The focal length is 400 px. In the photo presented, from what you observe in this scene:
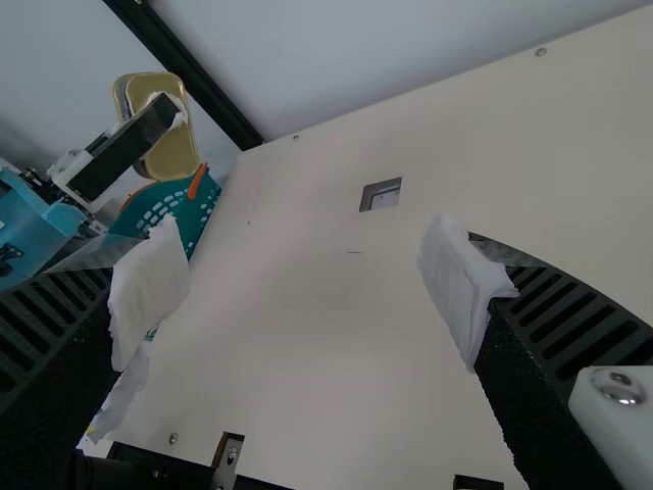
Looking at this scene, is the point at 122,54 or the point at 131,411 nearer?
the point at 131,411

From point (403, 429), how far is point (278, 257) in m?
0.322

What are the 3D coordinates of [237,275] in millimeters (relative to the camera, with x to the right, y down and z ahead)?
(-147, 49, 653)

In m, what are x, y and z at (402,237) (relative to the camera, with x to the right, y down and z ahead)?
(0.095, -0.009, 0.511)

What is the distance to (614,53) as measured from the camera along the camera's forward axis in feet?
1.597

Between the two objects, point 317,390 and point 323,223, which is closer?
point 317,390

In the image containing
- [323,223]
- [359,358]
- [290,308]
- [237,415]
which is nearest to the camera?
[359,358]

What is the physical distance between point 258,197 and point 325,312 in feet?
1.048

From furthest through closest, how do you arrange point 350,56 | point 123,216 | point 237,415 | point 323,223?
1. point 123,216
2. point 350,56
3. point 323,223
4. point 237,415

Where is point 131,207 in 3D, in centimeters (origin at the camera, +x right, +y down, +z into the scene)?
(-47.0, -8.9, 95.4)

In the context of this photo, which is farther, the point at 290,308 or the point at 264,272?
the point at 264,272

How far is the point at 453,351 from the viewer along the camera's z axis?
0.397 m

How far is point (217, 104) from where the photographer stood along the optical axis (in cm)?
80.2

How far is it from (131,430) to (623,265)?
25.77 inches

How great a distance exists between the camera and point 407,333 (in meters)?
0.435

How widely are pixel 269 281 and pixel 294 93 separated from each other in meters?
0.397

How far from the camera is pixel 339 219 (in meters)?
0.593

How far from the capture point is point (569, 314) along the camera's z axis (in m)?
0.077

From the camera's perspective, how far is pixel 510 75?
564 millimetres

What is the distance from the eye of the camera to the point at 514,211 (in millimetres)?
444

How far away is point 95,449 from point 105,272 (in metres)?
0.685

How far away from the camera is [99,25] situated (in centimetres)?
75.2

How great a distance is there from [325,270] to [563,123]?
0.345 m
